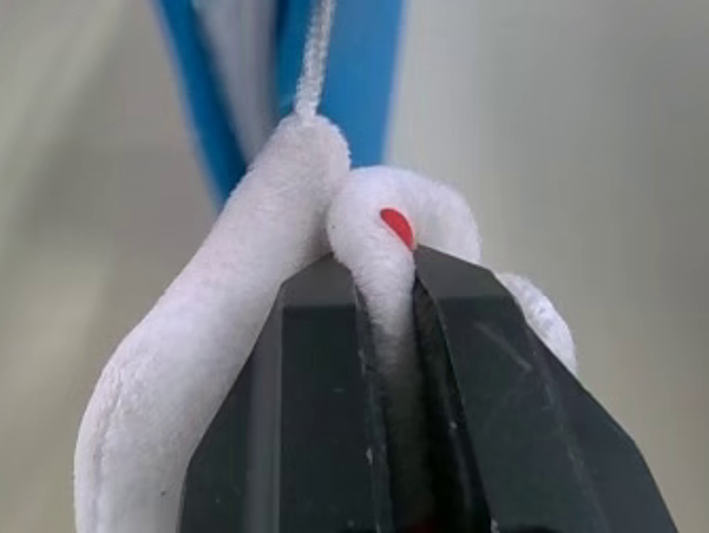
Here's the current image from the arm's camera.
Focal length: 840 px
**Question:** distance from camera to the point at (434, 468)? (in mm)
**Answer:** 72 millimetres

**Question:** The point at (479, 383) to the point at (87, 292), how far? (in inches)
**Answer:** 4.8 inches

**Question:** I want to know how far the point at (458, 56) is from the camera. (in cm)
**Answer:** 20.4 centimetres

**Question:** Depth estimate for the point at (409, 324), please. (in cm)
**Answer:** 8.3 centimetres

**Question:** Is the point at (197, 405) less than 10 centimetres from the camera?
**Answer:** Yep

